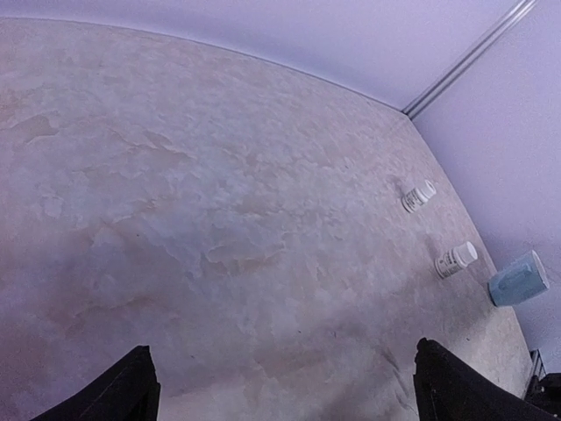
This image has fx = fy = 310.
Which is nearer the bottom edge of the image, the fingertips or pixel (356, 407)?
Pixel (356, 407) is nearer the bottom of the image than the fingertips.
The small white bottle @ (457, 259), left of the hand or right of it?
Right, judging by the image.
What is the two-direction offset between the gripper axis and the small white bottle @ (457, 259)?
It's 0.246 m to the right and 0.142 m down.
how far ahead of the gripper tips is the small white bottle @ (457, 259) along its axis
Around 0.251 m to go.
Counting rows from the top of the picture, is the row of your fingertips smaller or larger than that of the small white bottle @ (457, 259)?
The row number is larger for the fingertips.
